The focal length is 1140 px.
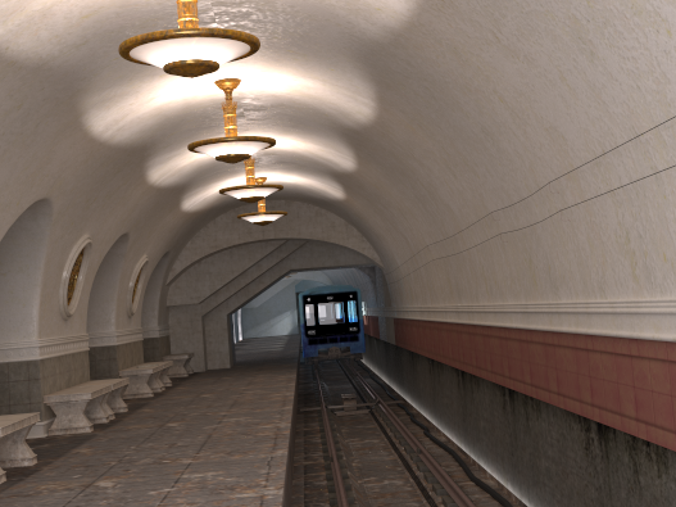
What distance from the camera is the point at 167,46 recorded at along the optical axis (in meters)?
7.81

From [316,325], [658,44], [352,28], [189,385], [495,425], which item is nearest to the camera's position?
[658,44]

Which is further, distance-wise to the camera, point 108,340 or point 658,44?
point 108,340

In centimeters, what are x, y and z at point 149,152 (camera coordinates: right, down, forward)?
(-259, -140, 1569)

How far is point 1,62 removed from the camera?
9041mm

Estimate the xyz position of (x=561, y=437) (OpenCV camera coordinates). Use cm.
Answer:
(208, 171, 1063)

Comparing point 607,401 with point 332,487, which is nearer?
point 607,401

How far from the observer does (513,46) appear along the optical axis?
764 cm

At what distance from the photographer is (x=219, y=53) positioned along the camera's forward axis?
798cm

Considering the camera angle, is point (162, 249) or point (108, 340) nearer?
point (108, 340)

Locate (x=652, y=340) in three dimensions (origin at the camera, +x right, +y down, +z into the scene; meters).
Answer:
(2.00, 0.56, 7.23)

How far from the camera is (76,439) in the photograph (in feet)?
45.5

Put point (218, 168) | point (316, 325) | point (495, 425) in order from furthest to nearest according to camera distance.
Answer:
1. point (316, 325)
2. point (218, 168)
3. point (495, 425)

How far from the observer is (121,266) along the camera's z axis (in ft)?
66.7

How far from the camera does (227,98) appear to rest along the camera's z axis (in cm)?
1295

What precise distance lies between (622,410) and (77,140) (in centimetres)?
709

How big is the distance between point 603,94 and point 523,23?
2.45 ft

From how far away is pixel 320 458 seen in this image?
1813 centimetres

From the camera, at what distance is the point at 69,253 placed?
15747 mm

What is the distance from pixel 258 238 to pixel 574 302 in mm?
18576

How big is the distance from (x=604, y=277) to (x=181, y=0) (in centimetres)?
363

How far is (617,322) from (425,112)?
4.03 meters

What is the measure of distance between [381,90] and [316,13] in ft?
6.87
